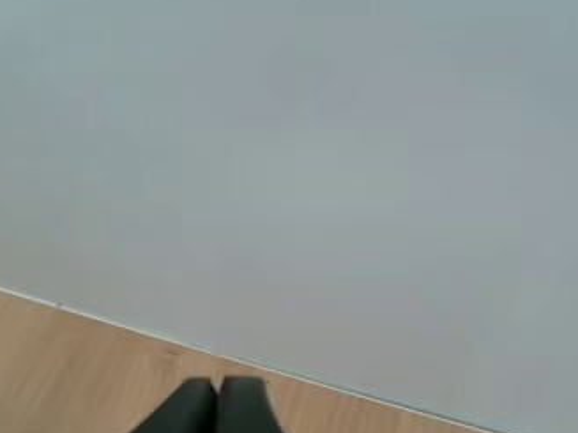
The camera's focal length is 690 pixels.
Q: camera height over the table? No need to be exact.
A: 13 inches.
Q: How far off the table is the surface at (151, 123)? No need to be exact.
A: 6 inches.
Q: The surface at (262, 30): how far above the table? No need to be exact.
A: 8 inches.
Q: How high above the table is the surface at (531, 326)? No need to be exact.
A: 4 inches.
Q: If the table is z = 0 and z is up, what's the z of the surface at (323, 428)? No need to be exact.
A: 0 inches.
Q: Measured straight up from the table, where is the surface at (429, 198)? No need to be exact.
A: 6 inches.
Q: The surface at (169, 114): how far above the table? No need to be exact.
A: 7 inches.
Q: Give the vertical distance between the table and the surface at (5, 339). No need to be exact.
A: 0 inches.
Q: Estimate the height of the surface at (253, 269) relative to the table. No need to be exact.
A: 3 inches.
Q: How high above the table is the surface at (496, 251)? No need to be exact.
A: 5 inches.
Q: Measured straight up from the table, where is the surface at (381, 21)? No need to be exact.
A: 9 inches.
